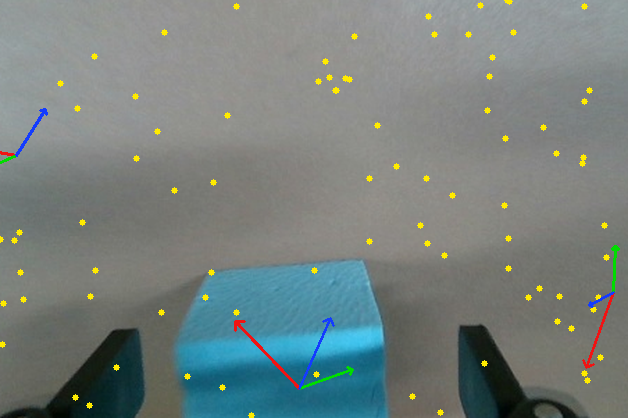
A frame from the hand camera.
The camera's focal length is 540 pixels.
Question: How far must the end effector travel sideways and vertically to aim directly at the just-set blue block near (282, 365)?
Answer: left: 5 mm, down: 3 mm

